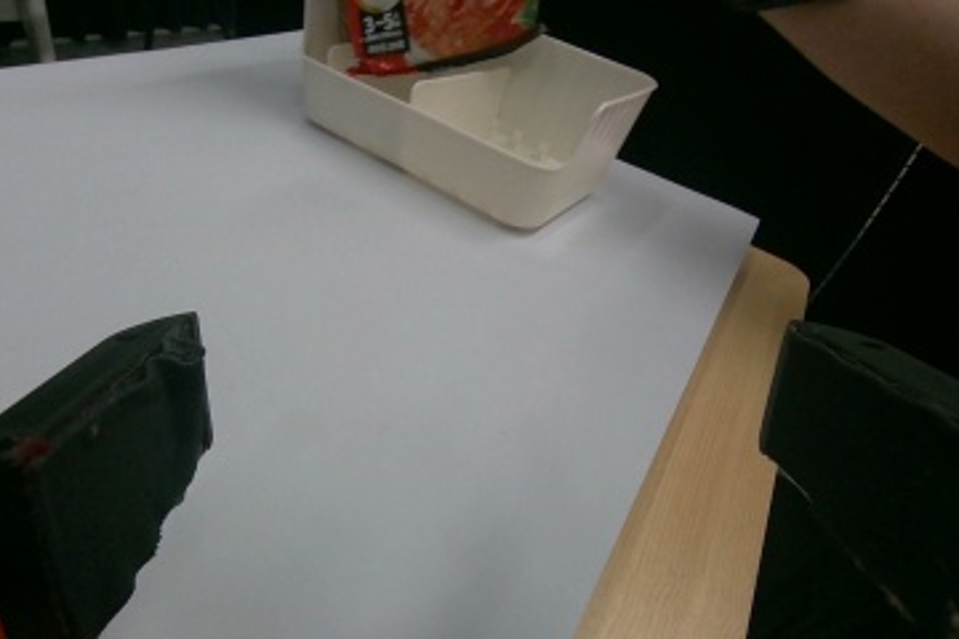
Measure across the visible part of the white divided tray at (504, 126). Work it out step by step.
Actual size ≈ 23.7 cm
Opposite edges: (305, 43), (608, 162)
Size in the image = √((608 - 305)² + (162 - 43)²) = 326 px
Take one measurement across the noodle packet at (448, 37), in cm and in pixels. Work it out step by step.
Actual size ≈ 13.0 cm
Opposite edges: (350, 37), (531, 37)
Size in the image = 531 - 350 = 181 px
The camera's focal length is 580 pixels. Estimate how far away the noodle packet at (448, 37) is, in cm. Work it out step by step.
Distance = focal length × actual size / size in the image = 580 × 13.0 / 181 = 41.7 cm
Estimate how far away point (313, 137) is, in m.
0.43
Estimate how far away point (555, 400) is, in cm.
27.0
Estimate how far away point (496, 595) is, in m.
0.19
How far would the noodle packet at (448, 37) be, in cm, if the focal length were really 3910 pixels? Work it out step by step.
Distance = focal length × actual size / size in the image = 3910 × 13.0 / 181 = 280.8 cm
